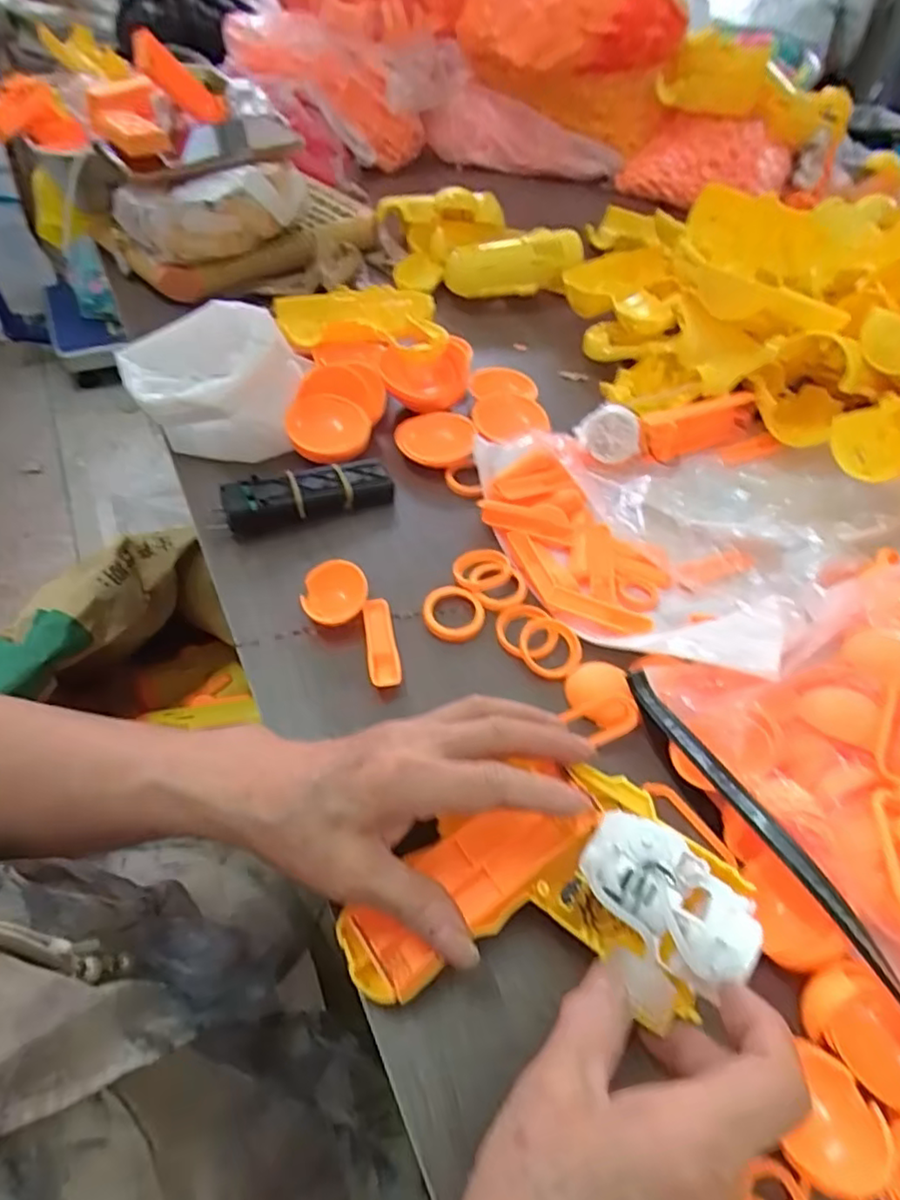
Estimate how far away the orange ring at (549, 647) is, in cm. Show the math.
Endpoints: (550, 616), (550, 681)
Actual size ≈ 3.7 cm
Size in the image = 681 - 616 = 65 px
Focal length ≈ 640 px
Distance from the camera = focal length × actual size / size in the image = 640 × 3.7 / 65 = 36.4 cm
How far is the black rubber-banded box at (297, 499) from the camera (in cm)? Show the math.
Endpoints: (222, 516), (389, 475)
Actual size ≈ 11.3 cm
Size in the image = √((389 - 222)² + (516 - 475)²) = 172 px
Distance from the camera = focal length × actual size / size in the image = 640 × 11.3 / 172 = 42.0 cm
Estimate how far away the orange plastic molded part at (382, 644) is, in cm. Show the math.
Endpoints: (372, 599), (388, 689)
Actual size ≈ 5.2 cm
Size in the image = √((388 - 372)² + (689 - 599)²) = 91 px
Distance from the camera = focal length × actual size / size in the image = 640 × 5.2 / 91 = 36.6 cm
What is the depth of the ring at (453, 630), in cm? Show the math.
Endpoints: (422, 614), (485, 614)
Actual size ≈ 3.8 cm
Size in the image = 485 - 422 = 63 px
Distance from the camera = focal length × actual size / size in the image = 640 × 3.8 / 63 = 38.6 cm
